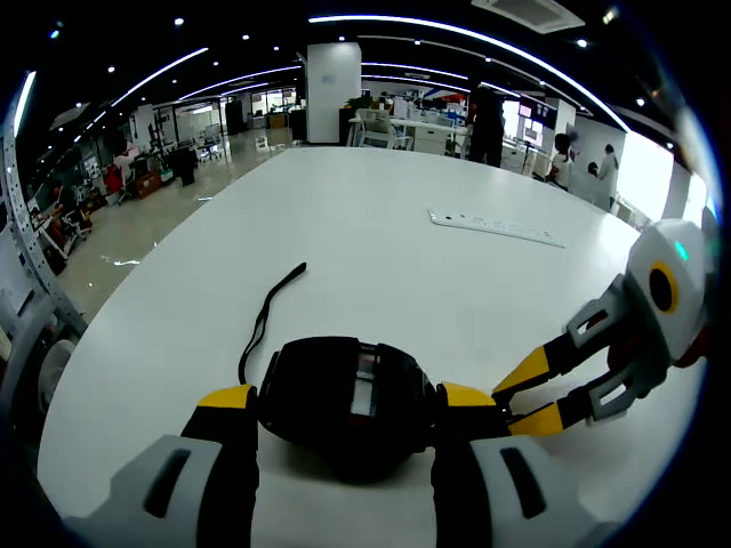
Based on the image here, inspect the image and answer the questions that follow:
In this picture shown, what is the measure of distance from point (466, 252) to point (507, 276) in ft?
0.213

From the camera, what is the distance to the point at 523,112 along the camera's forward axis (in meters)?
2.275

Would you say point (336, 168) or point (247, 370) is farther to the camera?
point (336, 168)

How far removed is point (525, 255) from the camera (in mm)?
305

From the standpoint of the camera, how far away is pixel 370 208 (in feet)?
1.268

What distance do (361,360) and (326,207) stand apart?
0.338m

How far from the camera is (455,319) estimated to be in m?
0.213

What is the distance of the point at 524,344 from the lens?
0.611ft

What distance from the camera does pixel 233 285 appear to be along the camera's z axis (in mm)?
239

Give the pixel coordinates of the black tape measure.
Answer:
(343,433)

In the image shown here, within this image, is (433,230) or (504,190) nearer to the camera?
(433,230)

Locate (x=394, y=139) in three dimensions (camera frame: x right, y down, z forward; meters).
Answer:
(0.428, -1.519, 2.369)

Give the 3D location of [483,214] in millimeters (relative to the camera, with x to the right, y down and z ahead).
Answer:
(241, -118, 402)

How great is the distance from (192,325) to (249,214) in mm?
236

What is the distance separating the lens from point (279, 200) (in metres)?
0.414

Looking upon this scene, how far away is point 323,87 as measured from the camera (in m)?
3.992

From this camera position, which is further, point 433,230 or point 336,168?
point 336,168

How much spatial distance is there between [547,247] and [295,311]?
424mm
